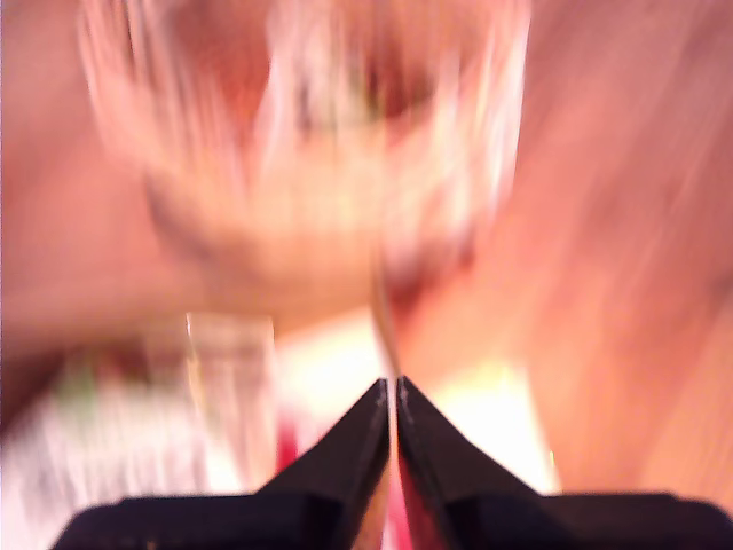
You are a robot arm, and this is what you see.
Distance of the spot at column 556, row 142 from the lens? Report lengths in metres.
0.325 m

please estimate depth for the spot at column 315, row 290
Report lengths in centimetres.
30.1 cm

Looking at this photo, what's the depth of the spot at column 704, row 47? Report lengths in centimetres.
34.2 cm

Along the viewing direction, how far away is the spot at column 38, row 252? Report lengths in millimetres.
332 mm

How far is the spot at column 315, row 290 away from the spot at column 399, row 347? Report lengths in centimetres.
5.9 cm

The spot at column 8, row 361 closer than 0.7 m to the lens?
Yep

